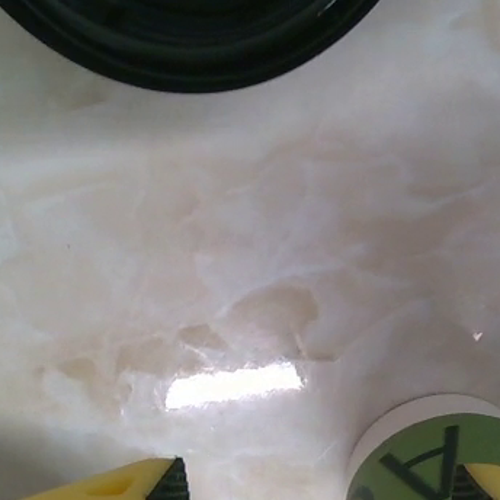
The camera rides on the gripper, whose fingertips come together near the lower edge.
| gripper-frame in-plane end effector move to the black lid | left 0.032 meters; up 0.071 meters |
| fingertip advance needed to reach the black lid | 0.058 meters |
